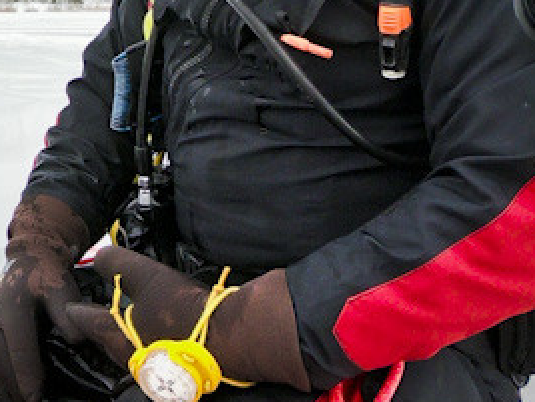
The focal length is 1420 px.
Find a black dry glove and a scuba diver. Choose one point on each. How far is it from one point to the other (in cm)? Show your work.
Black dry glove: at (178, 309), depth ~ 135.4 cm
Scuba diver: at (280, 179), depth ~ 141.4 cm
Offset across the image ~ 16.4 cm
Depth offset = 141.4 - 135.4 = 6.0 cm
Total distance = sqrt(offset across the image**2 + depth offset**2) = sqrt(16.4**2 + 6.0**2) = 17.5 cm
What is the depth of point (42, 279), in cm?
158.6
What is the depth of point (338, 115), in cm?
135.9
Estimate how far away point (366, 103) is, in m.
1.368
